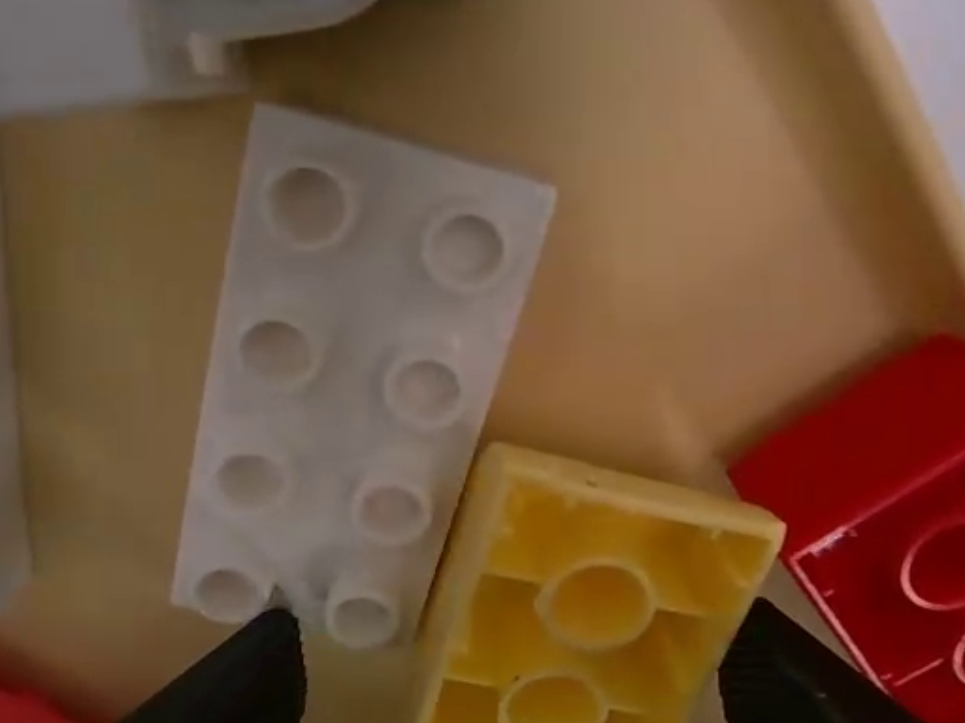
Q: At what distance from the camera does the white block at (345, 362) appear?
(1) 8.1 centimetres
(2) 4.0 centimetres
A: 1
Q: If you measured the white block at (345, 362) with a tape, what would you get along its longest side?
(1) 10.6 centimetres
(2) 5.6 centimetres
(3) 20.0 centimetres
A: 2
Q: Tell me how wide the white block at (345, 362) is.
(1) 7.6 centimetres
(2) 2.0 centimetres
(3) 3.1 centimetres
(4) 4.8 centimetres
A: 3
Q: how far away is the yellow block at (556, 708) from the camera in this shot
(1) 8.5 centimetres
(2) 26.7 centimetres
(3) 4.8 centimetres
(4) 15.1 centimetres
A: 1
